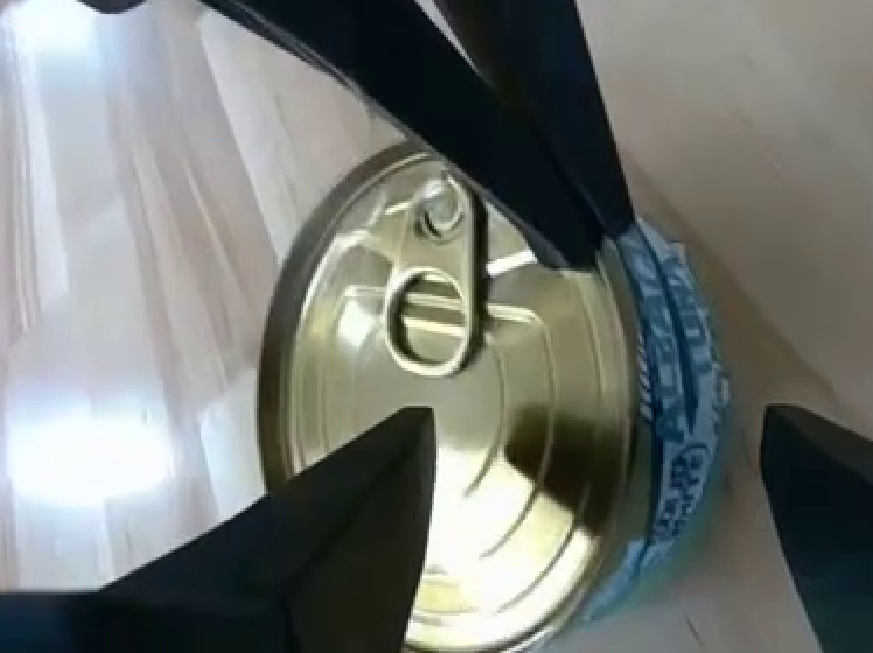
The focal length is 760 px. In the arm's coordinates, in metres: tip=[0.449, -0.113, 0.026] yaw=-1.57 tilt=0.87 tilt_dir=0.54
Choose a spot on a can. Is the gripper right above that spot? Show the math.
Can: pixel (559, 362)
Where the gripper would land: (609, 444)
Gap right in the image ≈ -0.004 m
Gap up in the image ≈ 0.012 m
Image right, in the arm's axes = (cos(yaw), sin(yaw)) = (cos(-1.57), sin(-1.57)) = (0.001, -1.000)
Image up, in the arm's axes = (-sin(yaw), cos(yaw)) = (1.000, 0.001)
Move = gap right * image right + gap up * image up = -0.004 * (0.001, -1.000) + 0.012 * (1.000, 0.001) = (0.012, 0.004) m
Goal = tip + move = (0.449, -0.113) + (0.012, 0.004) = (0.461, -0.109) m
Length of the move = sqrt(0.012^2 + 0.004^2) = 0.013 m
Lined up (within 0.02 m)? 0.013 < 0.02, so yes
